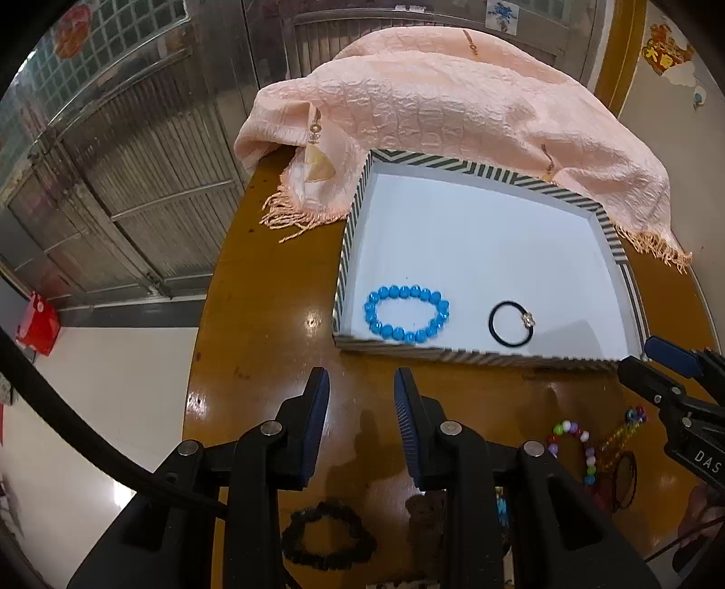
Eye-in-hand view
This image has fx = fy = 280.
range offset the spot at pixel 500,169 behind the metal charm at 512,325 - 5.2 centimetres
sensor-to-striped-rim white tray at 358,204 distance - 25.3 centimetres
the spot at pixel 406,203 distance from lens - 29.0 centimetres
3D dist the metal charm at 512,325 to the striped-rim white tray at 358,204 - 18.1 centimetres
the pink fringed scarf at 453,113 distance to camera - 26.2 centimetres
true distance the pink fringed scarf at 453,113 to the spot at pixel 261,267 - 28.2 centimetres
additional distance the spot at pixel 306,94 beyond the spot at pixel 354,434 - 6.9 centimetres
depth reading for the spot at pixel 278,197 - 30.6 centimetres
